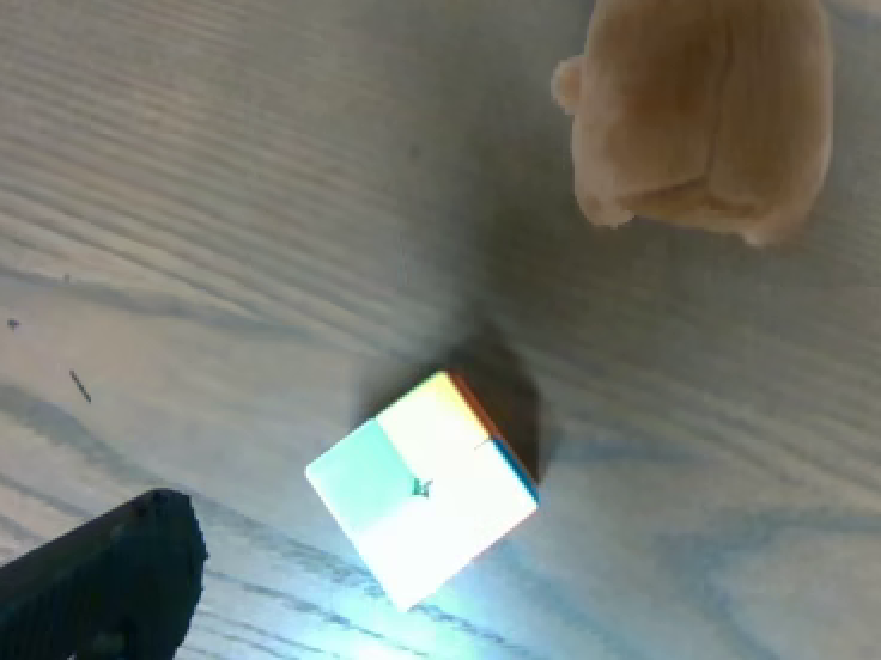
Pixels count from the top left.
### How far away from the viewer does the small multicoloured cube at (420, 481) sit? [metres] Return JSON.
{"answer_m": 0.223}

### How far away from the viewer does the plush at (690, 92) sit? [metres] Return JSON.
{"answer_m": 0.225}

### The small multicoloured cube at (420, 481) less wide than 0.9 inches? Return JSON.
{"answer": false}

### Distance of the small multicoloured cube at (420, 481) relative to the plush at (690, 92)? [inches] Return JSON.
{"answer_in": 5.4}

